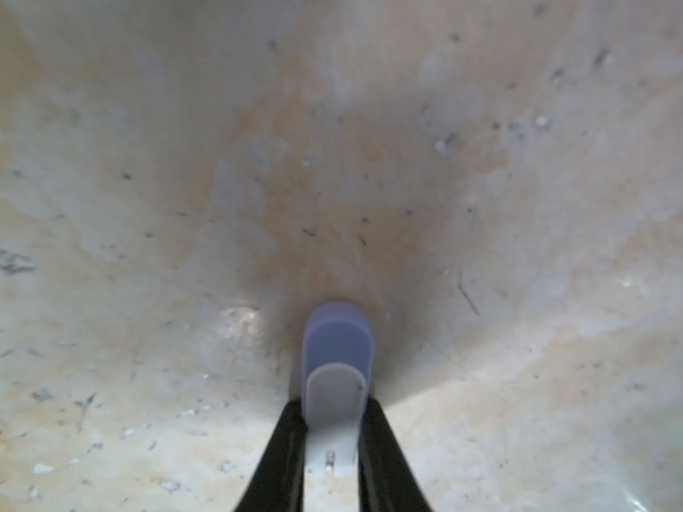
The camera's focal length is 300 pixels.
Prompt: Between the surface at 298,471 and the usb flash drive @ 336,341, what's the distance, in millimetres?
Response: 31

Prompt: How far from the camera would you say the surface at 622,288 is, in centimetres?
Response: 8.8

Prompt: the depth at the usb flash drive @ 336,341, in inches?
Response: 3.0

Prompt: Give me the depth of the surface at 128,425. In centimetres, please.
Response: 9.3

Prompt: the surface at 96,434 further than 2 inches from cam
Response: Yep

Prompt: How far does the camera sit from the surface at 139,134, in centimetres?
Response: 5.8

